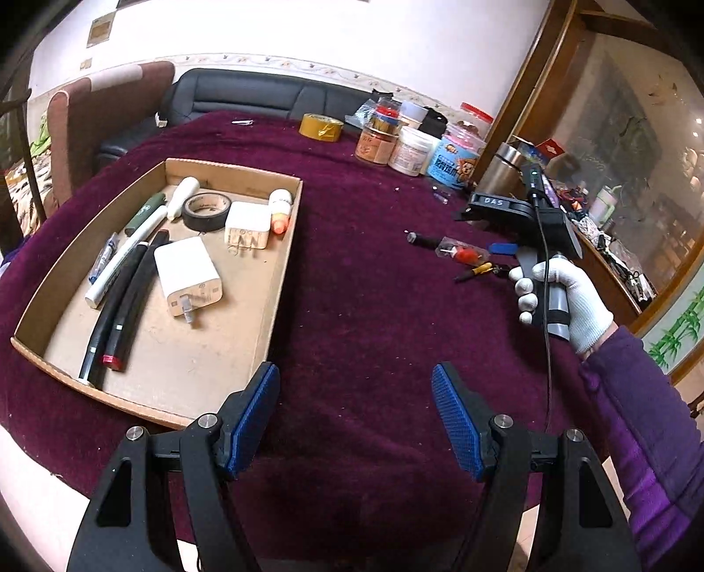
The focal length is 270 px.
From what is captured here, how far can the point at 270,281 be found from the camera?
0.23 meters

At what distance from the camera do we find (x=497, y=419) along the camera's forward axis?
71mm

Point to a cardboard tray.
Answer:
[282,247]

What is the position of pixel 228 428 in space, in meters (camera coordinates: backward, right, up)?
(-0.069, -0.038, -0.040)

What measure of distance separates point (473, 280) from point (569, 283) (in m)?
0.16

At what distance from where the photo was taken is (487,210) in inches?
10.48

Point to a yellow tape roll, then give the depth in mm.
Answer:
(321, 126), 560 mm

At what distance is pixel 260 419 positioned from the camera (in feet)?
0.28

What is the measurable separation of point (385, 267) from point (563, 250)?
0.680 feet

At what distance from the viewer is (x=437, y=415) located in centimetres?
19.8

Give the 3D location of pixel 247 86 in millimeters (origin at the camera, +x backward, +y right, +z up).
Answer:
(-1082, -592, 1181)

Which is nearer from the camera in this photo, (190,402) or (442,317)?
(190,402)

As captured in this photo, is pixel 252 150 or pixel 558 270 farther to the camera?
pixel 252 150

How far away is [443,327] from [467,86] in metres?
1.93

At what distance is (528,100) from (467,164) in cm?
138.0

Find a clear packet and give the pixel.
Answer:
[460,253]

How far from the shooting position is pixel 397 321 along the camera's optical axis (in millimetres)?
254

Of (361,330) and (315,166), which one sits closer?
(361,330)

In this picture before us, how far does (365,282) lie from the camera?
10.95 inches

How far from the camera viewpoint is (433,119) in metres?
1.40
